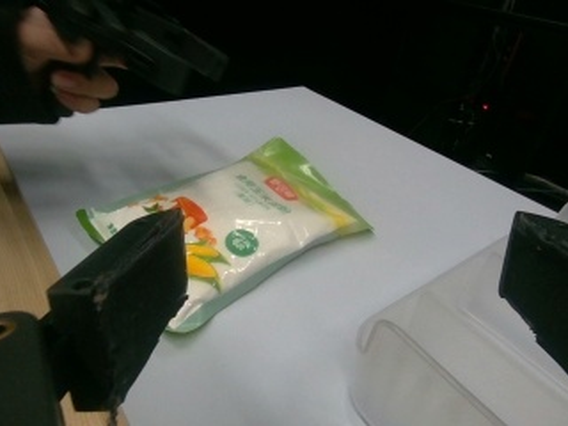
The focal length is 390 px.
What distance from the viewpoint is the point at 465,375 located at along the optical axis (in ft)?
0.714

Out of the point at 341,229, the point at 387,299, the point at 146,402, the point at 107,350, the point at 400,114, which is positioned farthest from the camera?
the point at 400,114

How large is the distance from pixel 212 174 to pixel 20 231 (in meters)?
0.175

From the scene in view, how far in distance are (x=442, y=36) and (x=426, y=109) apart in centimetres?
27.7

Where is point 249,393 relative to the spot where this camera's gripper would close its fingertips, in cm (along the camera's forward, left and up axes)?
(11.9, 3.5, -10.1)

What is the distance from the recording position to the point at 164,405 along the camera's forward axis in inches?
8.71

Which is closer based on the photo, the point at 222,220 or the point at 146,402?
the point at 146,402

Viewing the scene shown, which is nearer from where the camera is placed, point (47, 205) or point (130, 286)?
point (130, 286)

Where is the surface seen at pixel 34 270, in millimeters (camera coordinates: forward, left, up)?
(317, 199, -46)

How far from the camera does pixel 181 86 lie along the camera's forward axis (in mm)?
258

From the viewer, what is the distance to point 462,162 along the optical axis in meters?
1.986

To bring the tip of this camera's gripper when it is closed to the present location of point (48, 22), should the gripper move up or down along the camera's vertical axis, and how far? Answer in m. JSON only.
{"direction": "up", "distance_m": 0.139}

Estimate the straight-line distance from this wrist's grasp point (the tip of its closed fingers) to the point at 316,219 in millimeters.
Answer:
226

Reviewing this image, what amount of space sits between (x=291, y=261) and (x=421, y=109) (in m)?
1.443

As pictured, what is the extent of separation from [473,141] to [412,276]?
6.179 feet

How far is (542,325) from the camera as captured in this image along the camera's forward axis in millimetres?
78

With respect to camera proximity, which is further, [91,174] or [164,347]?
[91,174]

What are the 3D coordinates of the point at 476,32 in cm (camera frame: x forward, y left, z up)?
(134.5, -69.5, 65.0)

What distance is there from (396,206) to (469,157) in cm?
180.8

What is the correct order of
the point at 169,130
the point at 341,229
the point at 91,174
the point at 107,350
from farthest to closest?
the point at 169,130
the point at 91,174
the point at 341,229
the point at 107,350

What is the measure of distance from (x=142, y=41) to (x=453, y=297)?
0.275 metres

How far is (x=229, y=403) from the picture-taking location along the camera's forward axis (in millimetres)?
225

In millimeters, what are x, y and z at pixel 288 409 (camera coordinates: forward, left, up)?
(225, -3, -115)

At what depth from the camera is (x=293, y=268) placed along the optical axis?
32.6 cm

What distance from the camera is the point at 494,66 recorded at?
1.819 meters

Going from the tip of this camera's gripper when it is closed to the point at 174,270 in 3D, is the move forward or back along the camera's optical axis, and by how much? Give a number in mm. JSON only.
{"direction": "back", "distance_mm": 26}

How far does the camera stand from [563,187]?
6.281ft
